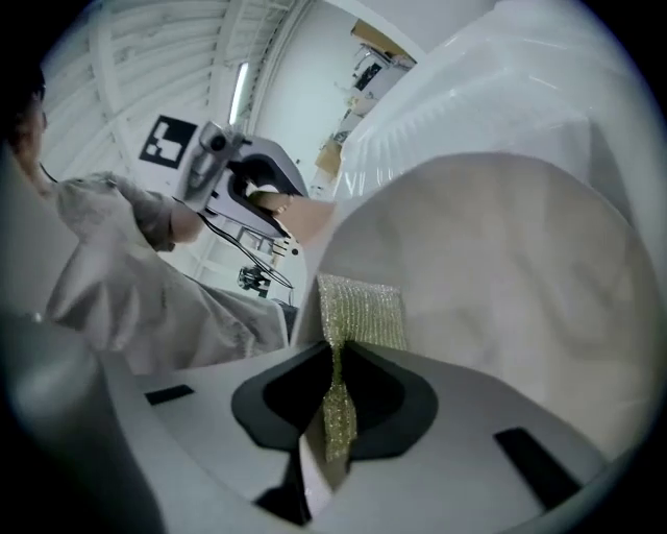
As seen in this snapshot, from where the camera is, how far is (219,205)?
147 mm

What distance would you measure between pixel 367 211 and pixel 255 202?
14.6 cm

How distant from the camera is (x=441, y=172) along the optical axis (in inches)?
4.99

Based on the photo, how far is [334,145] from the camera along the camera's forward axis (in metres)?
3.046

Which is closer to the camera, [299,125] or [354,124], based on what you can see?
[354,124]

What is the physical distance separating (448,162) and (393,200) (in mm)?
72

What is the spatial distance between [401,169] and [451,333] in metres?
0.212

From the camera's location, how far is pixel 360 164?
0.262 metres

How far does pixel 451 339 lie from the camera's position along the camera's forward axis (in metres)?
0.127

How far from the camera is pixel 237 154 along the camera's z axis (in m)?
0.141

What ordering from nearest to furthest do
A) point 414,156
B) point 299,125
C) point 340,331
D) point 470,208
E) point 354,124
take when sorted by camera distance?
point 340,331
point 470,208
point 414,156
point 354,124
point 299,125

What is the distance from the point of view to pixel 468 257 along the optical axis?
14.5cm

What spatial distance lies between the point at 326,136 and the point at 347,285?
4.487 m

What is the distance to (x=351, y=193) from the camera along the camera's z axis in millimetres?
250

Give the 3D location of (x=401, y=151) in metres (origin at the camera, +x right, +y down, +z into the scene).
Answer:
(0.099, -0.172, 0.200)

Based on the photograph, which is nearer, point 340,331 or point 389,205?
point 340,331

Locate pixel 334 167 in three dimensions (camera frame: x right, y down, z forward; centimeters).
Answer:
(-5.2, -232.8, 341.8)
